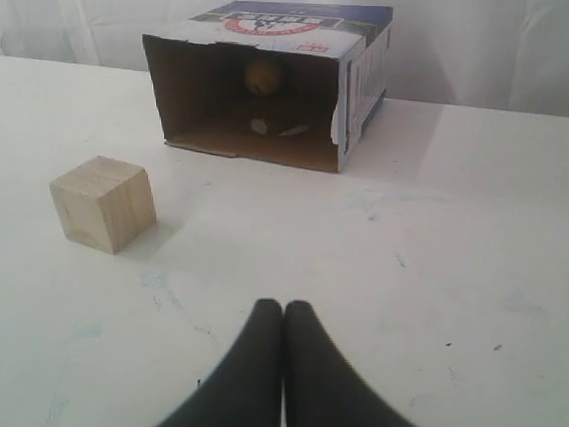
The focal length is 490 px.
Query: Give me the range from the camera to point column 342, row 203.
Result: 51.3 cm.
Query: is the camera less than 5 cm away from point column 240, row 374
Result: No.
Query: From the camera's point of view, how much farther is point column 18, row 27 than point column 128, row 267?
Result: 65.5 cm.
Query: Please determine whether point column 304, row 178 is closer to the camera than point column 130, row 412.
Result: No.
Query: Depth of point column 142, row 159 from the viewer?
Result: 60.9 cm.
